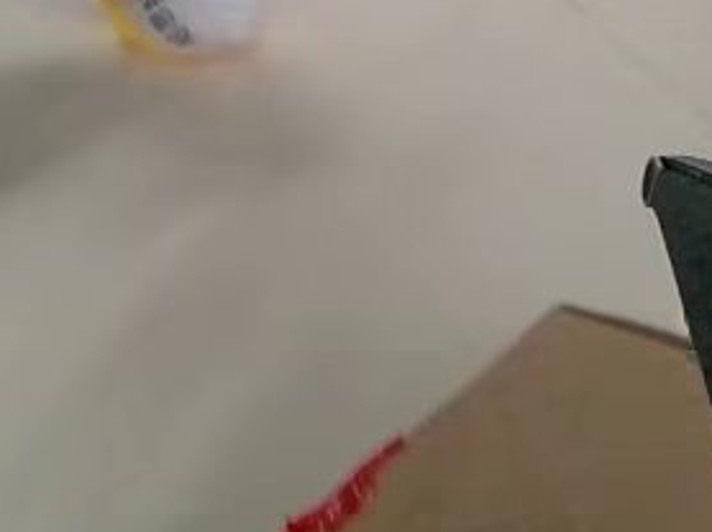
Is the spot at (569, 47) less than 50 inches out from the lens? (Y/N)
Y.
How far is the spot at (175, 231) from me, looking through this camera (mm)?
Around 361 millimeters.
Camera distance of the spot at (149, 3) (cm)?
Around 41.2 centimeters.
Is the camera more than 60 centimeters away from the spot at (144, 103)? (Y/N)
N.
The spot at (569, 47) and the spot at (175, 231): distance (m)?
Around 0.270 meters.
